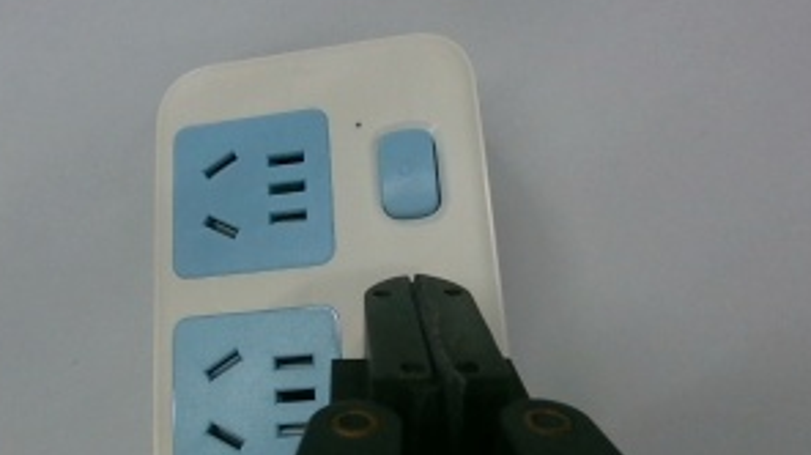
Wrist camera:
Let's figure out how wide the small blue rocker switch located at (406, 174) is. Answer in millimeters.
11

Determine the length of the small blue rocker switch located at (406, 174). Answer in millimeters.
18

